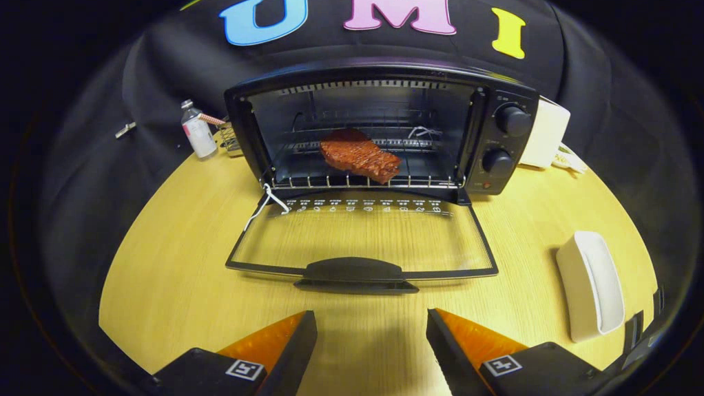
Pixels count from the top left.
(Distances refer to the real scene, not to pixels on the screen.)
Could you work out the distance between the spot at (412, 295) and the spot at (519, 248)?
15.4 centimeters
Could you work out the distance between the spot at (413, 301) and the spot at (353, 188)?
16.2 centimeters
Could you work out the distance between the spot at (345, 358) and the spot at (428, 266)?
13.3 centimeters
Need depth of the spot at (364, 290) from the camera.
18.9 centimeters
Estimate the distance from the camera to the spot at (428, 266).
21.0 centimeters
